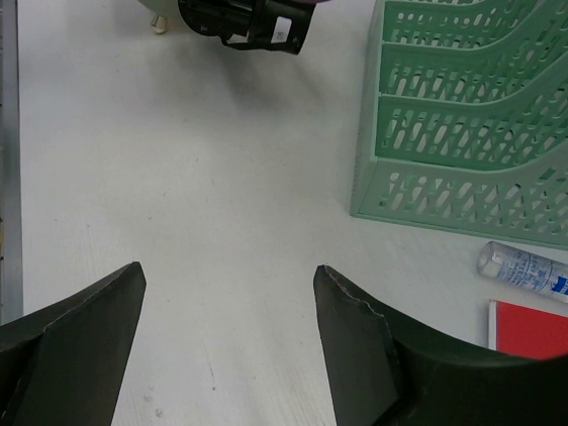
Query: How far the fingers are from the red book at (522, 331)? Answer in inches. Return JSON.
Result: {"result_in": 11.8}
